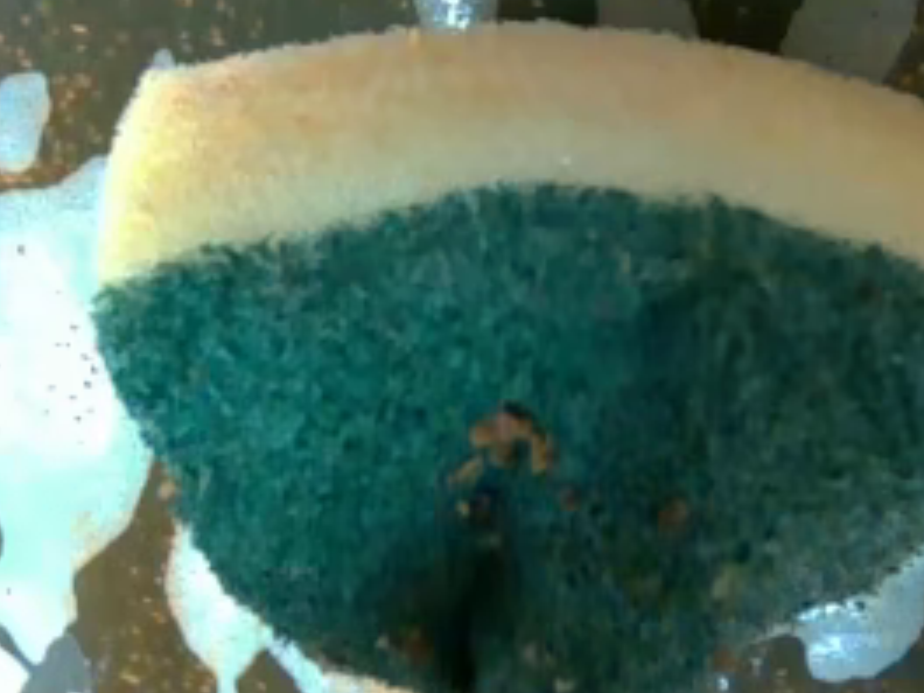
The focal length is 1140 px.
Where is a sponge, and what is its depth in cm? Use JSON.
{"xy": [582, 299], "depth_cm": 7.2}
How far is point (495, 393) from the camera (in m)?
0.074
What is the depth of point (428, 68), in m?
0.076
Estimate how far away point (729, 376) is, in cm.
7.3
